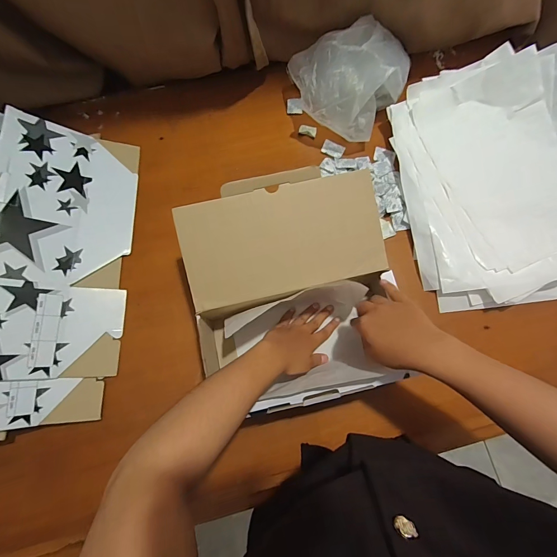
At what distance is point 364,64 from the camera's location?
514mm

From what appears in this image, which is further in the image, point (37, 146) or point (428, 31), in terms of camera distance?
point (428, 31)

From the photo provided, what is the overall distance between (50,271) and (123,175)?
208 millimetres

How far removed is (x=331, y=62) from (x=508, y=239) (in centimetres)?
41.0

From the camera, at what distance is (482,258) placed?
0.530 meters

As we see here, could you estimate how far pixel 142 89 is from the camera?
0.641m

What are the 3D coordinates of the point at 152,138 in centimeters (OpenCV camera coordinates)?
(-24.1, -26.8, 61.0)

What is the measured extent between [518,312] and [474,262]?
0.383 feet

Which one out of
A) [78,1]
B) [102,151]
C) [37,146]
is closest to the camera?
[78,1]

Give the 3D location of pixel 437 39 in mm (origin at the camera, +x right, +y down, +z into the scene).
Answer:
(310, -465, 622)

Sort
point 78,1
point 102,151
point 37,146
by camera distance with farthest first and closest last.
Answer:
point 102,151 > point 37,146 > point 78,1

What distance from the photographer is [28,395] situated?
46.7 centimetres

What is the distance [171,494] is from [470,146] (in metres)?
0.666

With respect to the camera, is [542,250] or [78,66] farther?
[78,66]

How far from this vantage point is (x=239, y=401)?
0.342 metres

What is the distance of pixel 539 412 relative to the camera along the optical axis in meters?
0.297

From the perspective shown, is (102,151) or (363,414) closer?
(363,414)

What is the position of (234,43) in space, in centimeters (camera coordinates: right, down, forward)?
(-7.3, -38.8, 52.8)

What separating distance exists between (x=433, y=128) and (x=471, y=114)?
69mm

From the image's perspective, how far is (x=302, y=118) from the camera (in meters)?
0.622

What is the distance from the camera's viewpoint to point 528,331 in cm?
53.8

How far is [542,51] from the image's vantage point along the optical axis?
0.516m

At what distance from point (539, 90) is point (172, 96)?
26.19 inches
